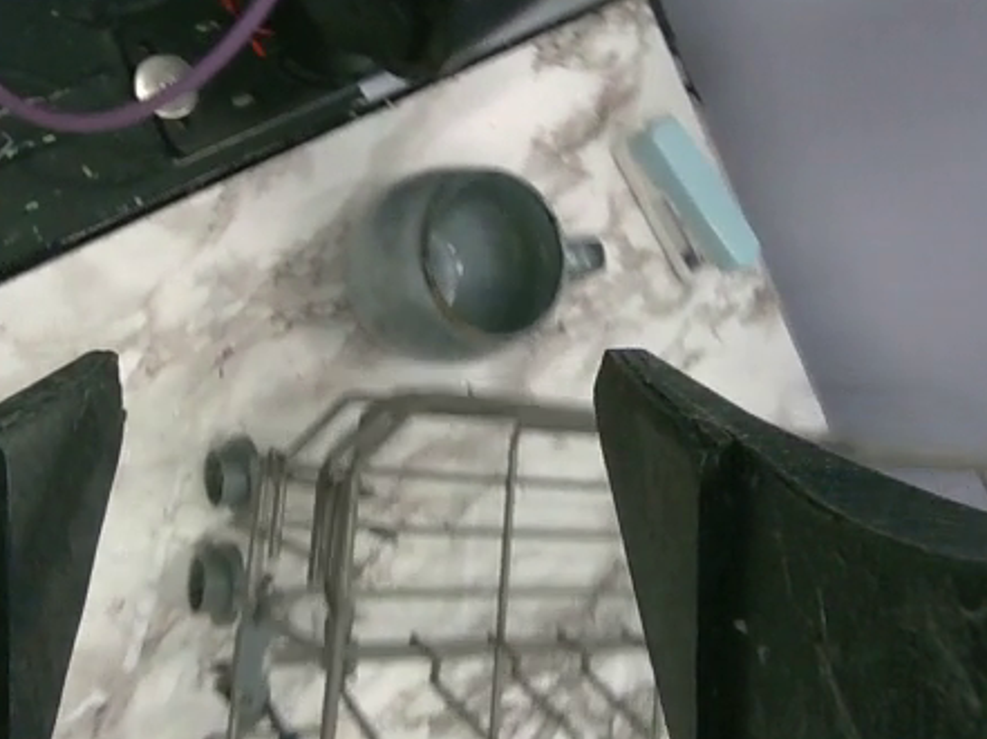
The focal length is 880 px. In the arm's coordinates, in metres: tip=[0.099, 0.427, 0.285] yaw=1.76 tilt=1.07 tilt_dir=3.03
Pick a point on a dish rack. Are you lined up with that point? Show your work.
Dish rack: at (424, 599)
Spot straight below the gripper: (75, 363)
Error right in the picture ≈ 0.171 m
Error up in the picture ≈ -0.120 m
Picture right, in the arm's axes = (cos(yaw), sin(yaw)) = (cos(1.76), sin(1.76)) = (-0.188, 0.982)
Picture up, in the arm's axes = (-sin(yaw), cos(yaw)) = (-0.982, -0.188)
Move = error right · picture right + error up · picture up = 0.171 · (-0.188, 0.982) + (-0.120) · (-0.982, -0.188) = (0.086, 0.190) m
New position = tip + move = (0.099, 0.427) + (0.086, 0.190) = (0.185, 0.617) m
Length of the move = √(0.086² + 0.190²) = 0.209 m
Lined up (within 0.02 m)? 0.209 ≥ 0.02, so no
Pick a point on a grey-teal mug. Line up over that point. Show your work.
Grey-teal mug: at (464, 258)
Spot straight below the gripper: (75, 363)
Error right in the picture ≈ 0.186 m
Error up in the picture ≈ 0.053 m
Picture right, in the arm's axes = (cos(yaw), sin(yaw)) = (cos(1.76), sin(1.76)) = (-0.188, 0.982)
Picture up, in the arm's axes = (-sin(yaw), cos(yaw)) = (-0.982, -0.188)
Move = error right · picture right + error up · picture up = 0.186 · (-0.188, 0.982) + 0.053 · (-0.982, -0.188) = (-0.087, 0.173) m
New position = tip + move = (0.099, 0.427) + (-0.087, 0.173) = (0.012, 0.600) m
Length of the move = √((-0.087)² + 0.173²) = 0.194 m
Already lined up (within 0.02 m)? 0.194 ≥ 0.02, so no
